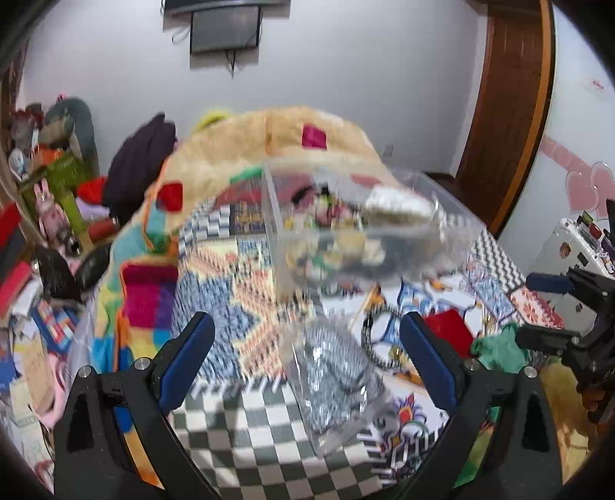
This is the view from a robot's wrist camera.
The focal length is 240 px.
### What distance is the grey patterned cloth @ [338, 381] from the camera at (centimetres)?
13.8 centimetres

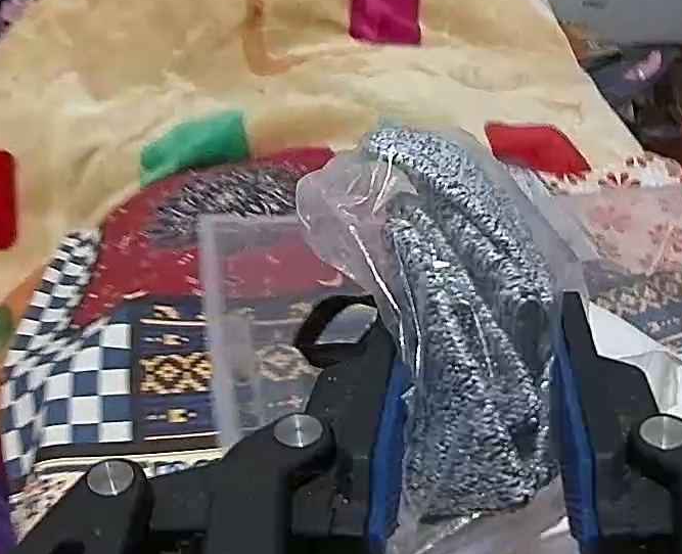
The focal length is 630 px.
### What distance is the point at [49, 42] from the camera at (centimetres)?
60.6 centimetres

